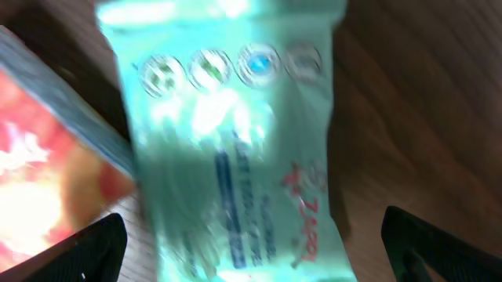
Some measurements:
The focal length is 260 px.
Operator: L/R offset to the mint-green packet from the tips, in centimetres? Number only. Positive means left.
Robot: 0.7
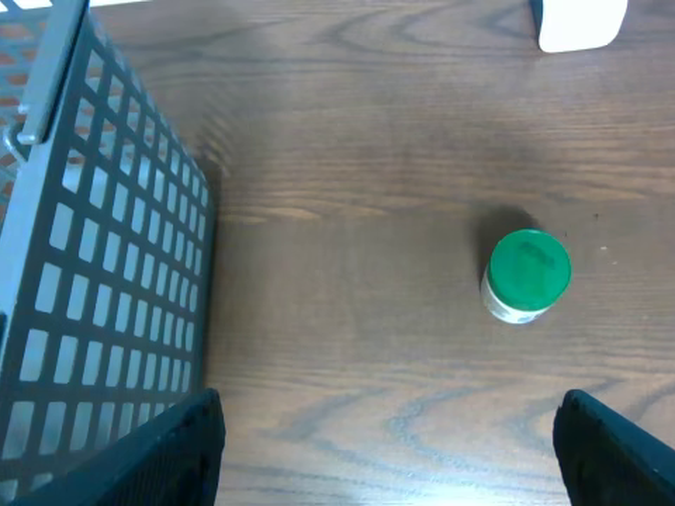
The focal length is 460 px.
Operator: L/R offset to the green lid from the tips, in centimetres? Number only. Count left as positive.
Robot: -11.8
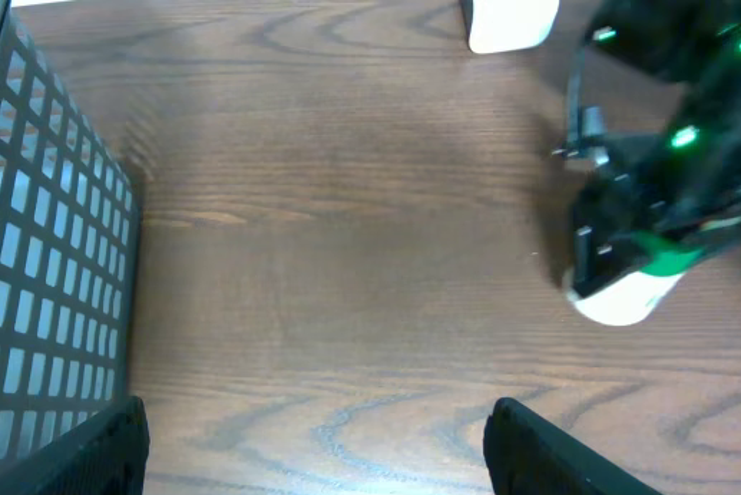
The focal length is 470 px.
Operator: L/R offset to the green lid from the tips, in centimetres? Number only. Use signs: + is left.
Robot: -24.7
